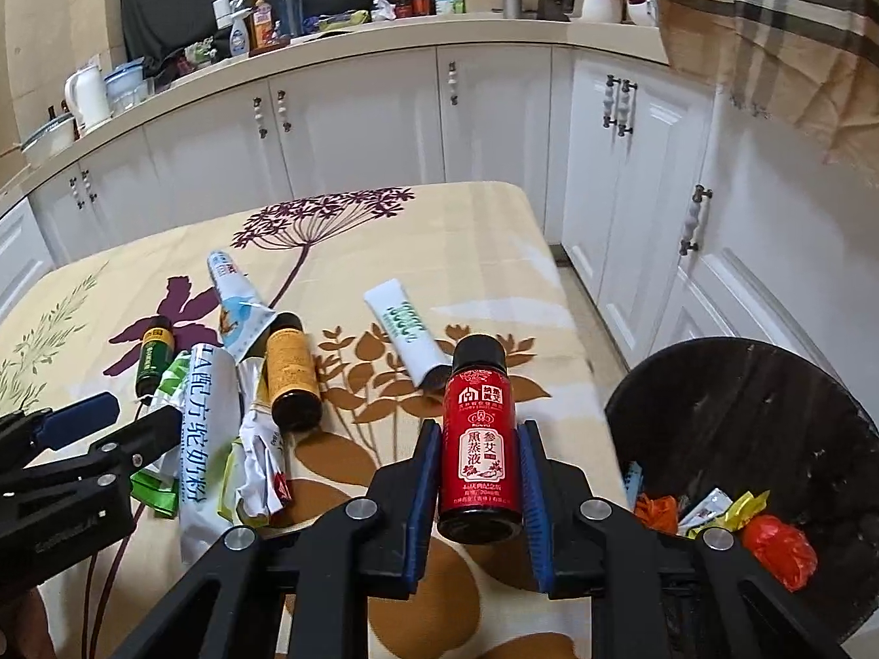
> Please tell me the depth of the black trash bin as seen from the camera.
30.8 centimetres
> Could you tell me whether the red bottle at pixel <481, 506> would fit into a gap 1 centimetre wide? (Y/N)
N
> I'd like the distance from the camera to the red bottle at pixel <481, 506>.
9.6 centimetres
